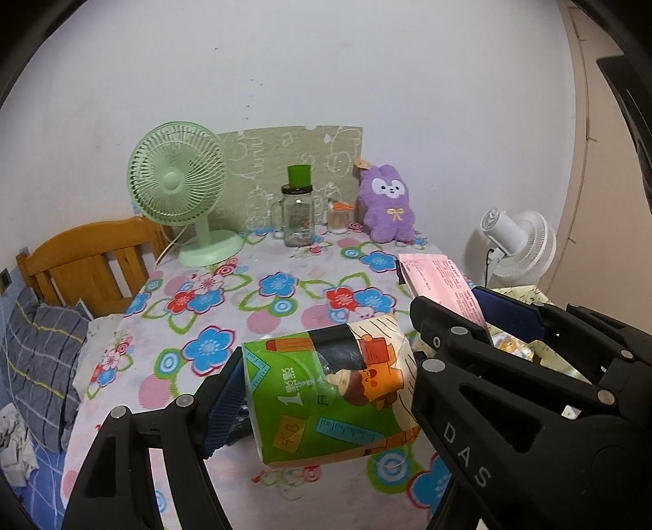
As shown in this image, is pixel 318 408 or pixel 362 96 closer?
pixel 318 408

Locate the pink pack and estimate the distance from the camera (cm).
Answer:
[440,285], 13.9 cm

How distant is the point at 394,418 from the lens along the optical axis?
0.087m

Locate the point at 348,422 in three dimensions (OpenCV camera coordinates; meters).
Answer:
(0.007, 0.051, 0.084)

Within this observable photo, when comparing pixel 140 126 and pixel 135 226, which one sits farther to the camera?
pixel 135 226

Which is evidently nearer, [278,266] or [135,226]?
[278,266]

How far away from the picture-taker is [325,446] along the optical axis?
0.255 ft

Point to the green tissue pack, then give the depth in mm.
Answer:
(330, 391), 89 mm

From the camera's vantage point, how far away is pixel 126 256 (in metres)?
0.597

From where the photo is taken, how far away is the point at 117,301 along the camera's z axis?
0.678 metres

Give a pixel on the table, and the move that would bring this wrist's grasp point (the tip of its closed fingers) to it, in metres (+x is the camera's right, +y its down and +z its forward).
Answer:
(285, 261), offset (-0.091, -0.085, 0.396)

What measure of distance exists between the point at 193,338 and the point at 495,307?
0.376 m

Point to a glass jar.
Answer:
(299, 216)

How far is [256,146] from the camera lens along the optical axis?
0.556m

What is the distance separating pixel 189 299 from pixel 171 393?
20.6 cm

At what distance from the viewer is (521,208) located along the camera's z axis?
0.783 meters

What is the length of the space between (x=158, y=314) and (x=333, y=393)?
0.422 meters

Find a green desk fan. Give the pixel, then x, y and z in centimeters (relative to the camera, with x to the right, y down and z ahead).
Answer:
[179,184], at (-27.0, -18.3, 36.9)

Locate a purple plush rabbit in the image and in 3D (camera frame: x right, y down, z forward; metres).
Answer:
(387, 204), at (0.143, -0.196, 0.579)

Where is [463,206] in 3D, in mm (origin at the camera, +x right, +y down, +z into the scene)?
(463, -270, 745)

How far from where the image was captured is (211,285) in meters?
0.452

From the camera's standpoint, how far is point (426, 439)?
0.708ft

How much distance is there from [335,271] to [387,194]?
10.02 inches
